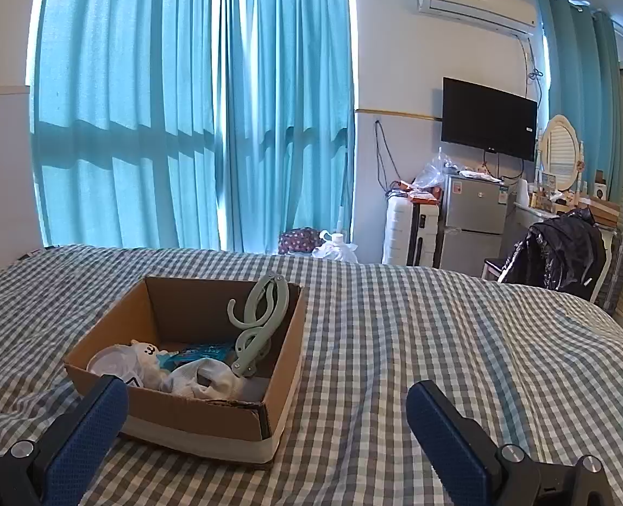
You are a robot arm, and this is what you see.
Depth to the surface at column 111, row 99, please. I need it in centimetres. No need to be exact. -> Somewhere near 106 centimetres.
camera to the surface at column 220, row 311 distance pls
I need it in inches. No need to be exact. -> The depth is 17 inches.
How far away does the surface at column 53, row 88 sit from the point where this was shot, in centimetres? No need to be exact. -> The surface at column 53, row 88 sits about 75 centimetres away.
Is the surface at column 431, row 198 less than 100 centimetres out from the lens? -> No.
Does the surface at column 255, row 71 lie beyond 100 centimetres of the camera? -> Yes.
